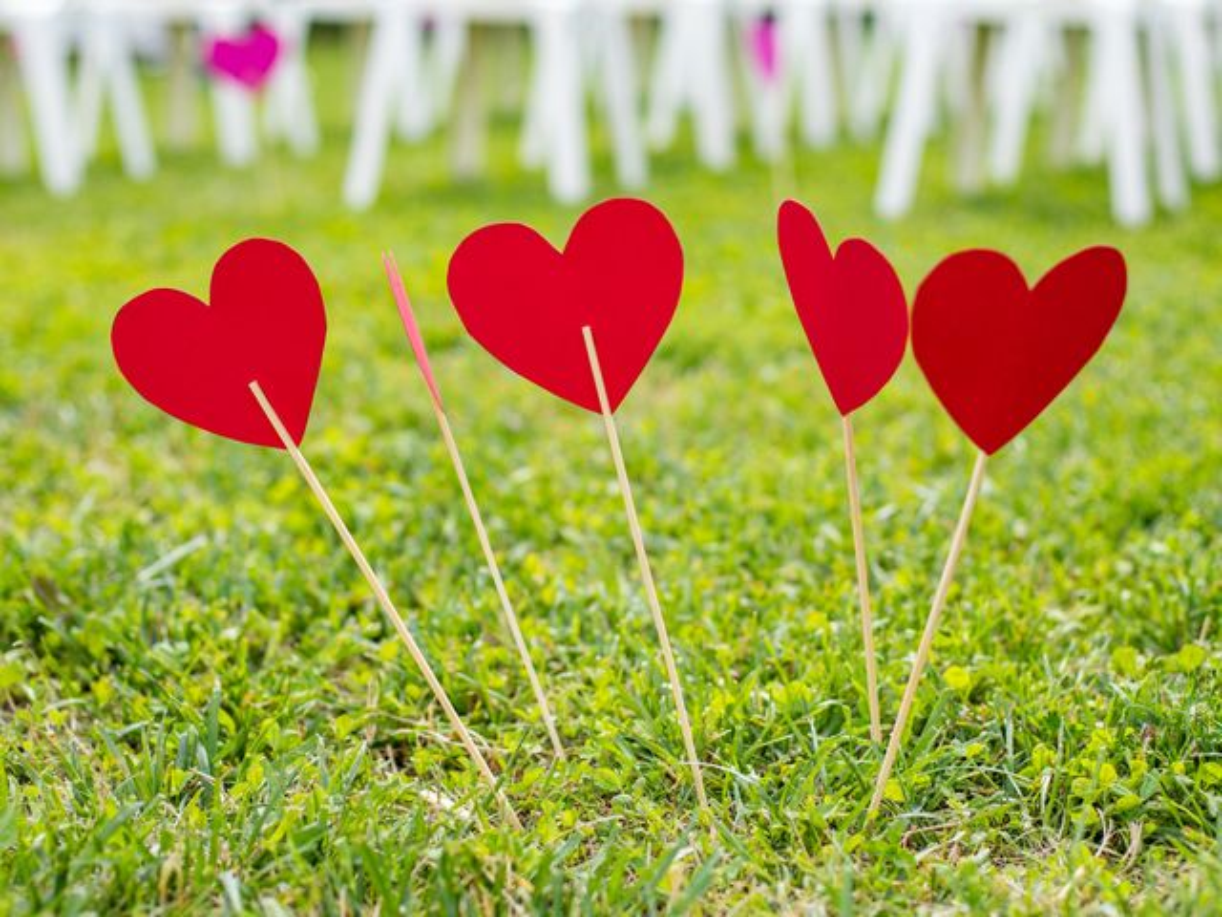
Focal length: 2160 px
Judging by the image, how wide do you think the magenta paper heart at (x=245, y=58) is (centimeters)? No need to be exact.
around 10 centimetres
